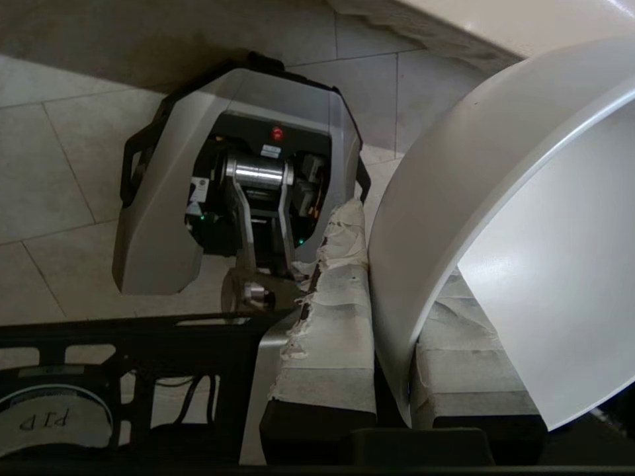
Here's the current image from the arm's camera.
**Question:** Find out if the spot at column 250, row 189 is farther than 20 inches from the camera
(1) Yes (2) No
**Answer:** (1) Yes

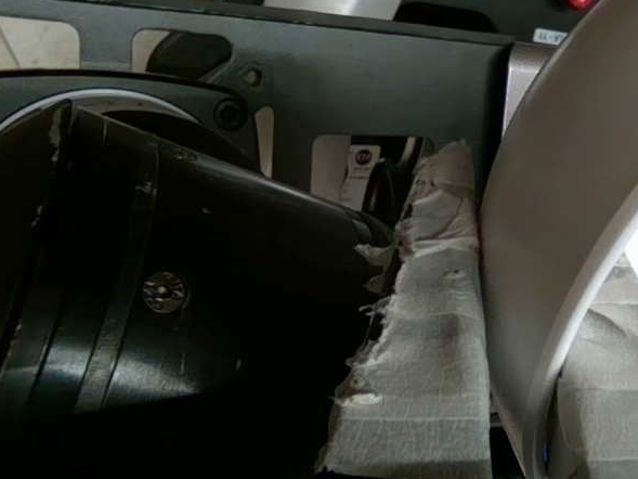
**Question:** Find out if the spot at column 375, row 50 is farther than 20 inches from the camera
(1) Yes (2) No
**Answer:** (2) No

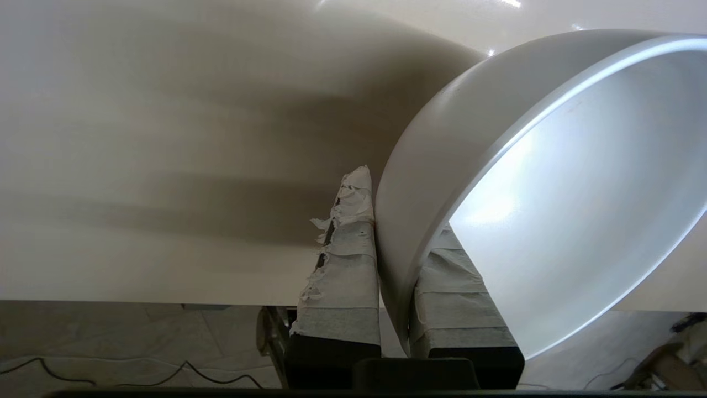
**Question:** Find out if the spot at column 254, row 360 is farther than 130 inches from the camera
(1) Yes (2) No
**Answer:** (2) No

